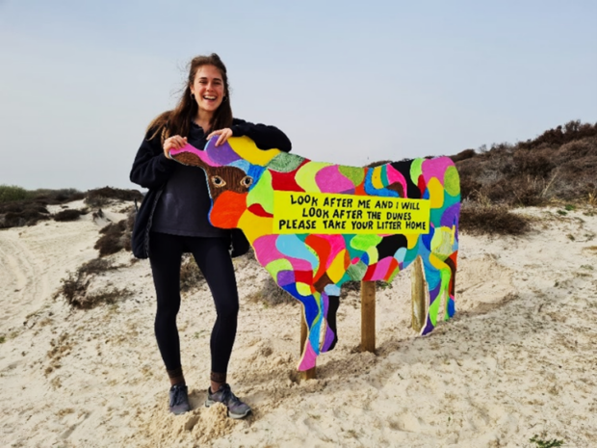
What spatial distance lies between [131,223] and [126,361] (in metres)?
7.81

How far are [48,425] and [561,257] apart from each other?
580 cm

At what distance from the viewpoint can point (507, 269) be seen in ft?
15.9

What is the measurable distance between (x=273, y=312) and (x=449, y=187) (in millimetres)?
2488

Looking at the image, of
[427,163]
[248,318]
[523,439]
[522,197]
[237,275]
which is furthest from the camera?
[522,197]

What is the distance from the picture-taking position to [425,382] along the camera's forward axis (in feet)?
8.88

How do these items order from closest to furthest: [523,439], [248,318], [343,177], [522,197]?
[523,439]
[343,177]
[248,318]
[522,197]

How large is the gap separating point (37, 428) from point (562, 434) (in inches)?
131

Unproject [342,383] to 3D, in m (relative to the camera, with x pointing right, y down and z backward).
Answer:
(0.31, 1.12, -2.71)

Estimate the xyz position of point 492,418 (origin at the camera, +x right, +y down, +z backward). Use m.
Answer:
(1.17, 1.17, -2.32)

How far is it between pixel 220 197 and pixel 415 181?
1.70 metres

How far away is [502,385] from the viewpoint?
8.63 feet

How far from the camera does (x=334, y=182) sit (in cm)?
272

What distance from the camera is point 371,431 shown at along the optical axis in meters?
2.24

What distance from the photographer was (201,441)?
86.0 inches

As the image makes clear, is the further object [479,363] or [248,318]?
[248,318]

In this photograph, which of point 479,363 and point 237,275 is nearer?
point 479,363

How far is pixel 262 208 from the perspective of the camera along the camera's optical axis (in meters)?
2.48

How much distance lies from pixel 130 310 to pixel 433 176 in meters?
4.28

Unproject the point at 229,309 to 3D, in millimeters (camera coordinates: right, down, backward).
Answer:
(-403, 502, -2260)

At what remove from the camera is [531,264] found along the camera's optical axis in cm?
493

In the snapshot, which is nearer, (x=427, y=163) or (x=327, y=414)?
(x=327, y=414)

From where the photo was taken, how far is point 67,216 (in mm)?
15383
